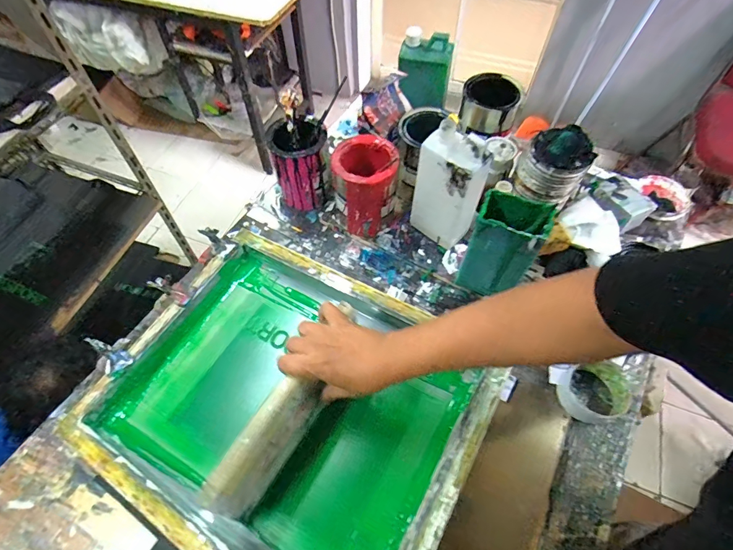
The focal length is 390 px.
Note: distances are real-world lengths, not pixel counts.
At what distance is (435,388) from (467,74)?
2.077 meters

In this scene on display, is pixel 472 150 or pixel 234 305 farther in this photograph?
pixel 234 305

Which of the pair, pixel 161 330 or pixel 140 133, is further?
pixel 140 133

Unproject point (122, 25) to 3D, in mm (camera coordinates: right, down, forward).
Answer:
(-1014, -1038, 1608)

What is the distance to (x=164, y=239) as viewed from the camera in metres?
1.815

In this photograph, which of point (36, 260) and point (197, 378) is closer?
point (197, 378)

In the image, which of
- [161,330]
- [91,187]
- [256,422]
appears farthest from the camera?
[91,187]

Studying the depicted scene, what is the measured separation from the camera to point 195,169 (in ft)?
6.406

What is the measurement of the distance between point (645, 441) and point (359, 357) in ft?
4.468

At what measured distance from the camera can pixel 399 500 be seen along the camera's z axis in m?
0.502

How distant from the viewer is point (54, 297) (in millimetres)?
1105

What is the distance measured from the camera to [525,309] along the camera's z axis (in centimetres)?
38.7

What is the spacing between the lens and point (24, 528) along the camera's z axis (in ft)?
1.729

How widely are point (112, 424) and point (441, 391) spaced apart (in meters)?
0.476

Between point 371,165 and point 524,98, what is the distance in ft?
6.298

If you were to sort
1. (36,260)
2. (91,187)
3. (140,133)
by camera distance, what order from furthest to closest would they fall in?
(140,133) → (91,187) → (36,260)

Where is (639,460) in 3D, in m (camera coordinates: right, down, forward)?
(0.888, 0.603, 1.306)

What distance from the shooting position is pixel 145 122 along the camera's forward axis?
217.1 cm

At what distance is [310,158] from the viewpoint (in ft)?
2.211

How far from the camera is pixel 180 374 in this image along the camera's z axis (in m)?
0.608

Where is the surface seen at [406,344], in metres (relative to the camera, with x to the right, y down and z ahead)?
(0.044, 0.076, 0.434)

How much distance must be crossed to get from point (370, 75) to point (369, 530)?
2.343m

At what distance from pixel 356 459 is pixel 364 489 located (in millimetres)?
37
